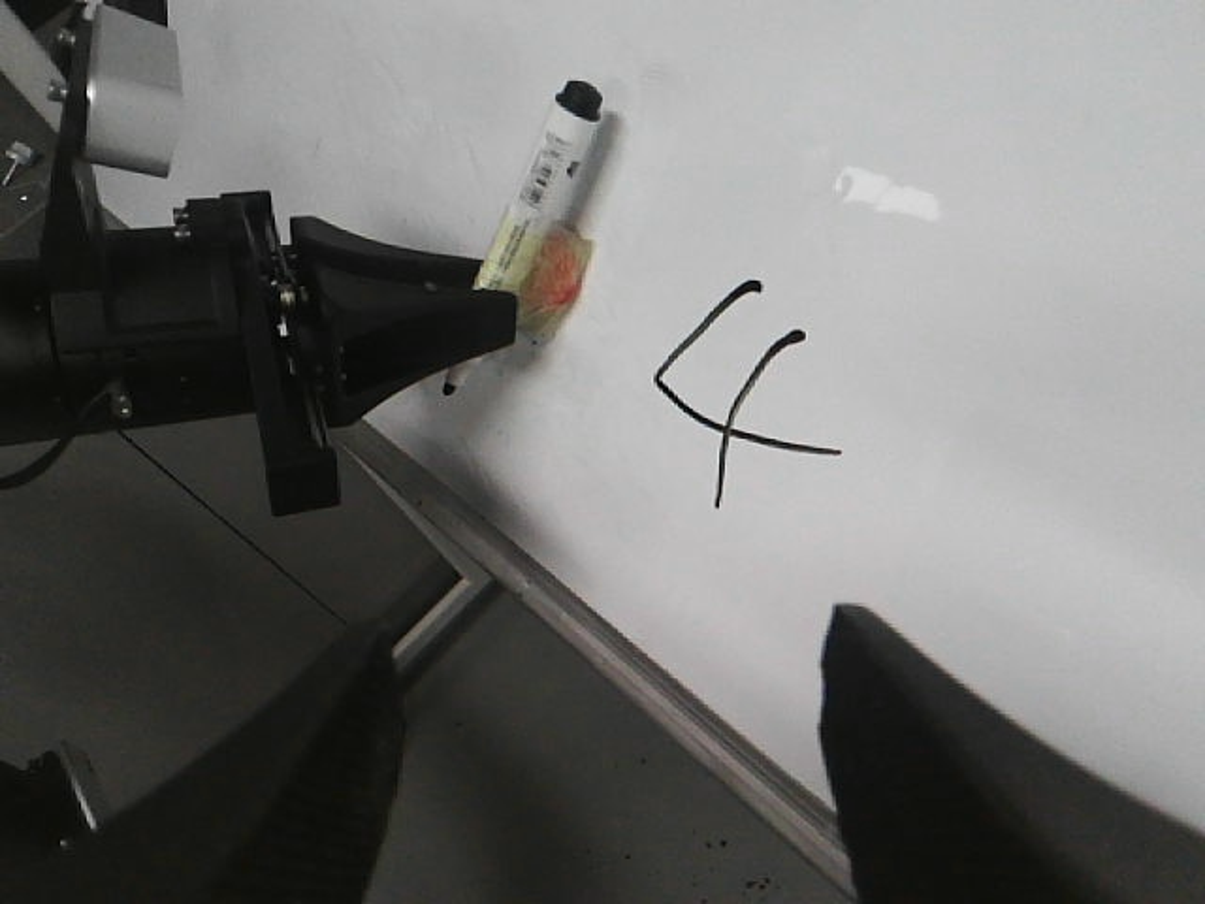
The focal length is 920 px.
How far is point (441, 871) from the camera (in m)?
1.31
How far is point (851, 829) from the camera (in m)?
0.10
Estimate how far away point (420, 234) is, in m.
0.42
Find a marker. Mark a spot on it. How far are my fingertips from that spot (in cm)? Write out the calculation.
Where the fingertips would meet: at (615, 682), depth: about 11.7 cm
Marker: at (546, 196), depth: about 31.2 cm
Forward = object depth - fingertip depth = 31.2 - 11.7 = 19.5 cm
Right of the fingertips: about -2.2 cm
Down from the fingertips: about -11.2 cm
Distance = sqrt(forward^2 + right^2 + down^2) = sqrt(19.5^2 + (-2.2)^2 + (-11.2)^2) = 22.6 cm
